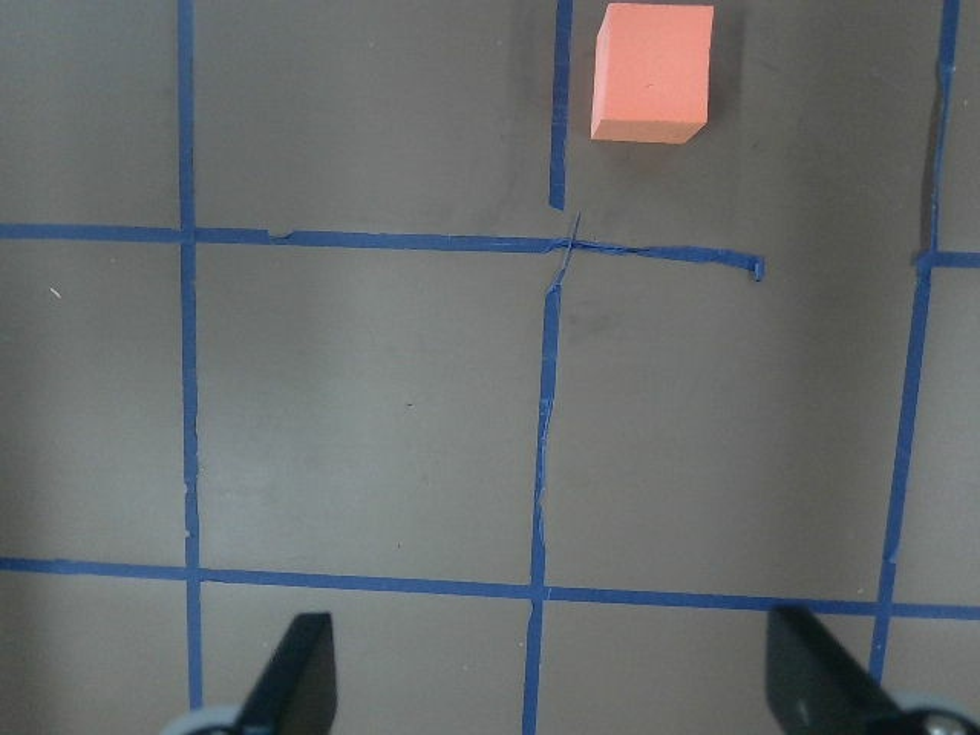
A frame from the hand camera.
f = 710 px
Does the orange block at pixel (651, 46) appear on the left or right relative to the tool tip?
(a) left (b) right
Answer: b
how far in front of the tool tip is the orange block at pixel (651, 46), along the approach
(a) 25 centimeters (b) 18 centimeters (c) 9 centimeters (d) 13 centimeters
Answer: a
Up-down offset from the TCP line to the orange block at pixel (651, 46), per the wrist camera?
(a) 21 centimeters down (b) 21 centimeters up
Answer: b
